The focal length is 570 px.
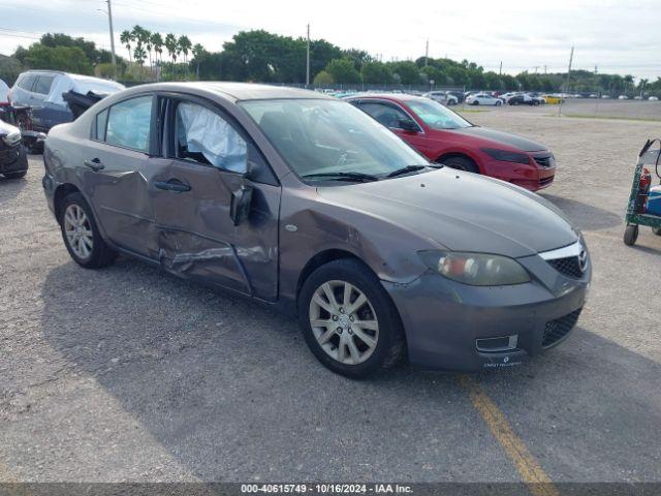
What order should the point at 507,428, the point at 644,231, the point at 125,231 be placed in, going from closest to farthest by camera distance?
the point at 507,428 → the point at 125,231 → the point at 644,231

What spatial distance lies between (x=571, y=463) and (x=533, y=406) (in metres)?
0.50

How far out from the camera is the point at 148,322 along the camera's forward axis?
4188 mm

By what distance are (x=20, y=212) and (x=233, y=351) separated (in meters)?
5.06

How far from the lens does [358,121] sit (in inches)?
181

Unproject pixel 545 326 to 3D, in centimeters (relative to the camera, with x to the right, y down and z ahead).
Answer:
(120, 44, 316)

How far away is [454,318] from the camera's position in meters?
2.97

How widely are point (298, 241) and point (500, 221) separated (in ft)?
4.01

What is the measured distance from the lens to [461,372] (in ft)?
10.3

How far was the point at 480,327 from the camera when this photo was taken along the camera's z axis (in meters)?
2.98

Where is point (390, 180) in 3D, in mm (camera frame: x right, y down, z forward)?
(413, -462, 3869)

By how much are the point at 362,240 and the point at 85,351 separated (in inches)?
79.4

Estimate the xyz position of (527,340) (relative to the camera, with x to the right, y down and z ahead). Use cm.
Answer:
(108, 51, 311)

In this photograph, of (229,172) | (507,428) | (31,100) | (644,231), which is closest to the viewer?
(507,428)

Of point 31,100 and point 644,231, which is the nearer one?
point 644,231

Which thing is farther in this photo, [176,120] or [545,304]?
[176,120]

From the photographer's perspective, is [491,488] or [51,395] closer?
[491,488]

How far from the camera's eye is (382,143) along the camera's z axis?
175 inches

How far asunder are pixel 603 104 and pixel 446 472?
252 feet

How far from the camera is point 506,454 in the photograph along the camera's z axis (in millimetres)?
2809

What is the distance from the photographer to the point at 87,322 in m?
4.17

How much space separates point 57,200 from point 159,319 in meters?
1.93

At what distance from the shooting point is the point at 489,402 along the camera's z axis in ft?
10.7
